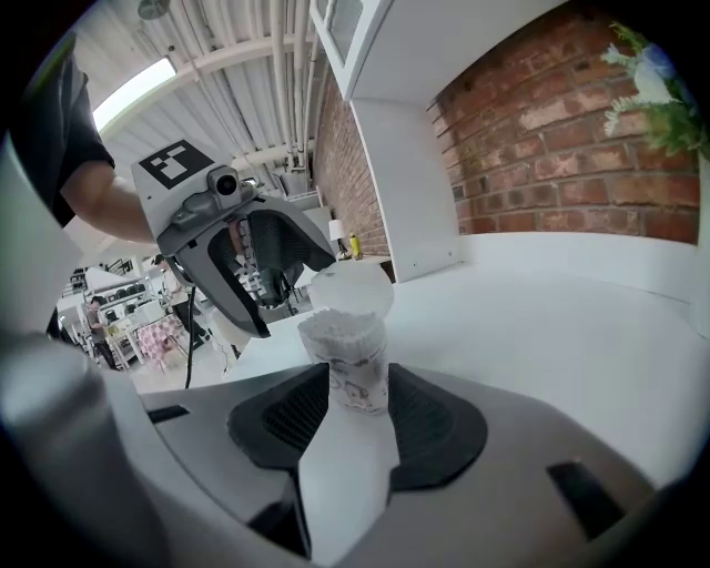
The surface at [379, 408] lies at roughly 11.1 centimeters from the camera.
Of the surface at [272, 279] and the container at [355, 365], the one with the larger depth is the surface at [272, 279].
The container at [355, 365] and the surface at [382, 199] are 37.9 centimeters apart.
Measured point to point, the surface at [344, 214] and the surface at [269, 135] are 199.2 centimeters apart.
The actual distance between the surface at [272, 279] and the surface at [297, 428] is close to 261.9 centimeters.
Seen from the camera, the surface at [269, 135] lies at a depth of 198.4 centimeters.
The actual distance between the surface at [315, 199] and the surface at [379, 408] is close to 324.0 centimeters.
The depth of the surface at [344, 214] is 188.6 centimeters.
